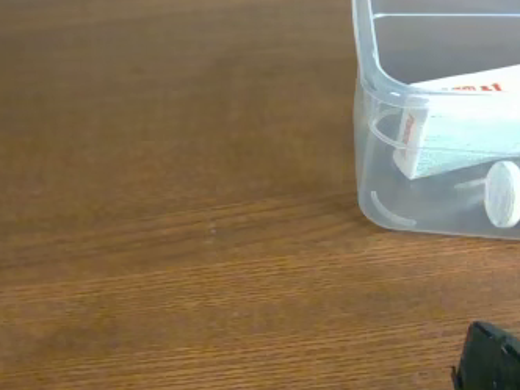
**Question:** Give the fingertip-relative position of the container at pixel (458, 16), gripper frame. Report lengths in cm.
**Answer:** right by 14.2 centimeters, then up by 2.4 centimeters, then forward by 24.1 centimeters

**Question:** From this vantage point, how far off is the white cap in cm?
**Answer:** about 25.3 centimeters

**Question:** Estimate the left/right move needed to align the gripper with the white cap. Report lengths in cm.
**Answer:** right by 14.6 centimeters

